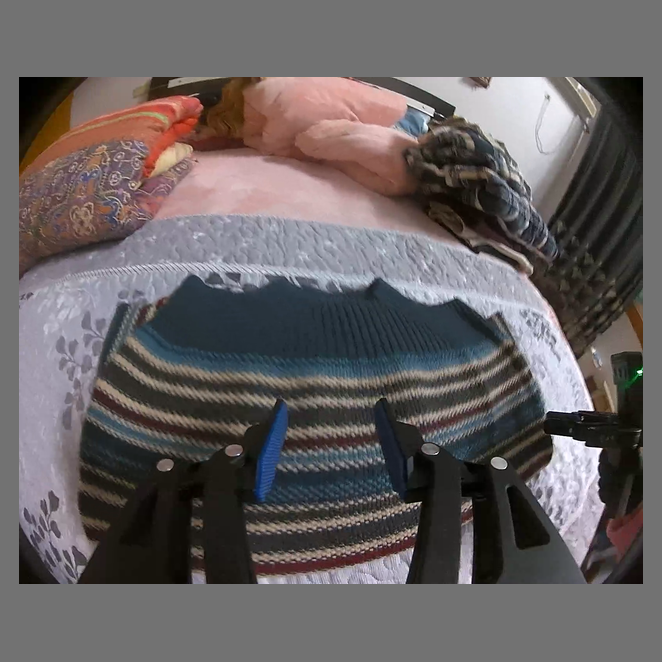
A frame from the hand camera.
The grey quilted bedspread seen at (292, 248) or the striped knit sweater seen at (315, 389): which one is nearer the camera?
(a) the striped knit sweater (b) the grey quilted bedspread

a

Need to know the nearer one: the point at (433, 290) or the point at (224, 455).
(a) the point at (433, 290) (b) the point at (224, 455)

b

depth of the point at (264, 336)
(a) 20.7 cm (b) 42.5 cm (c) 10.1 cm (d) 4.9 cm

a

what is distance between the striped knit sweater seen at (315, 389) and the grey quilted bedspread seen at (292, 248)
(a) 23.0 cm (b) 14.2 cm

a

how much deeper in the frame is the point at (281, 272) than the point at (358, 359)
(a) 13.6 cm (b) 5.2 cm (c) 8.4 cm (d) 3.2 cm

c

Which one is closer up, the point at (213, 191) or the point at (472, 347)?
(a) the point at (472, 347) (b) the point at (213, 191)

a

